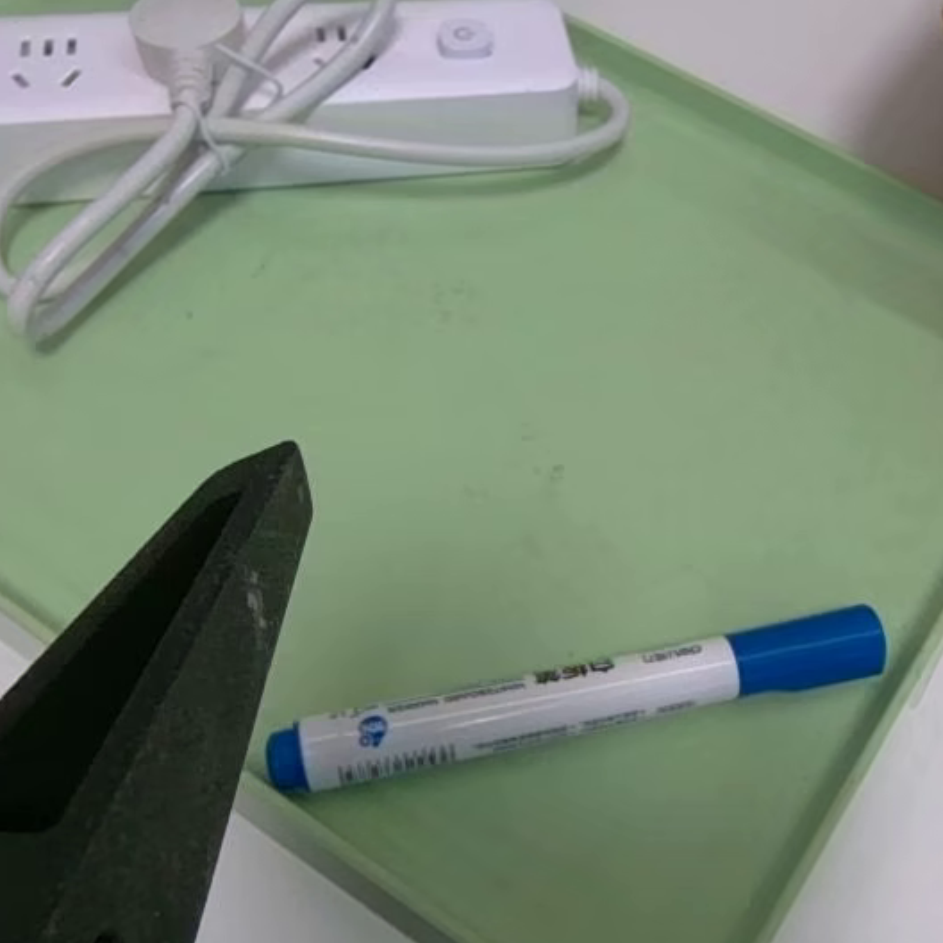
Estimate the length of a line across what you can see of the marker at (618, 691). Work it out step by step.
Actual size ≈ 14.4 cm
Opposite edges: (267, 764), (884, 637)
Size in pixels = sqrt((884 - 267)^2 + (764 - 637)^2) = 630 px
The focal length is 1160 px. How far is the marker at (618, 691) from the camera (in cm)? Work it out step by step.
Depth = focal length * actual size / size in pixels = 1160 * 14.4 / 630 = 26.5 cm
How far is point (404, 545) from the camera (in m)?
0.298
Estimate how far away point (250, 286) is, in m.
0.338
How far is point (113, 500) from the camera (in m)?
0.297
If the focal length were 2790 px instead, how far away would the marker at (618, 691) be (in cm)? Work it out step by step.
Depth = focal length * actual size / size in pixels = 2790 * 14.4 / 630 = 63.8 cm
